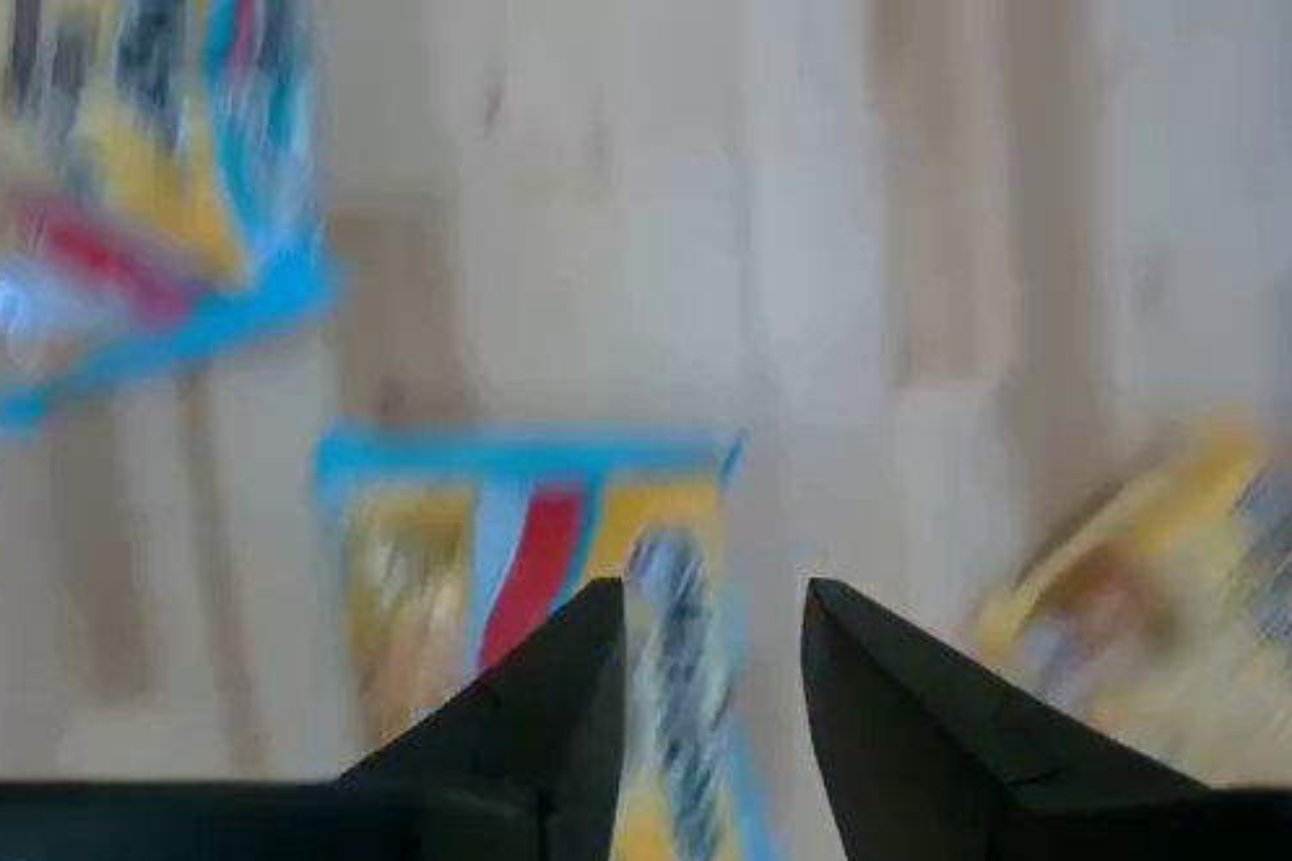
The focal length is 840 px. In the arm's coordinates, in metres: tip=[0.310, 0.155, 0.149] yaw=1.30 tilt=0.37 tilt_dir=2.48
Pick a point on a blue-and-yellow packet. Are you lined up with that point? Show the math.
Blue-and-yellow packet: at (536, 552)
Where the gripper would land: (617, 525)
Offset right in the picture ≈ -0.025 m
Offset up in the picture ≈ -0.008 m
Picture right, in the arm's axes = (cos(yaw), sin(yaw)) = (cos(1.30), sin(1.30)) = (0.267, 0.964)
Picture up, in the arm's axes = (-sin(yaw), cos(yaw)) = (-0.964, 0.267)
Move = offset right × picture right + offset up × picture up = -0.025 × (0.267, 0.964) + (-0.008) × (-0.964, 0.267) = (0.001, -0.026) m
New position = tip + move = (0.310, 0.155) + (0.001, -0.026) = (0.311, 0.129) m
Length of the move = √(0.001² + (-0.026)²) = 0.026 m
Lined up (within 0.02 m)? 0.026 ≥ 0.02, so no
